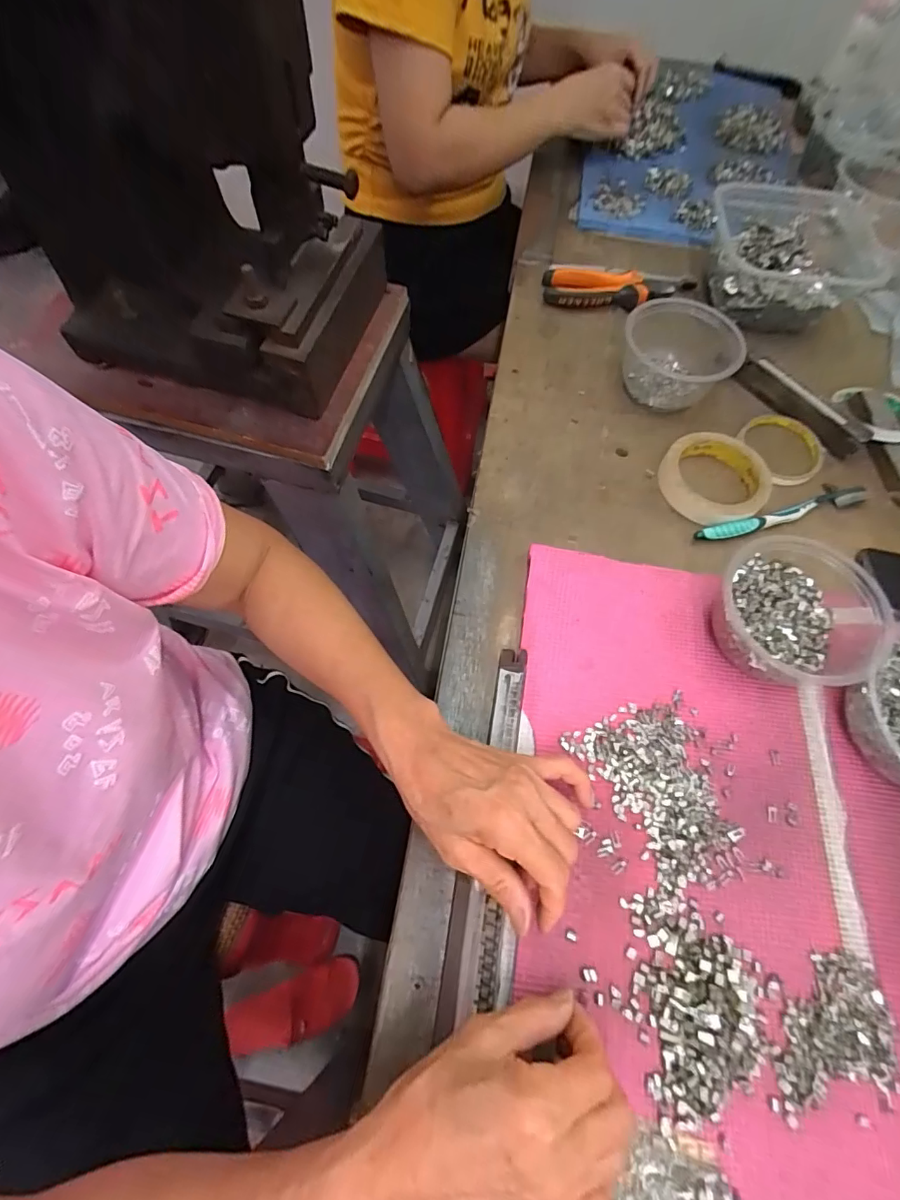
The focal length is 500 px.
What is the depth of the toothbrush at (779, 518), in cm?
46.5
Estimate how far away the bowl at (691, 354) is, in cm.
51.5
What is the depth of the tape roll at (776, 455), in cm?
50.9
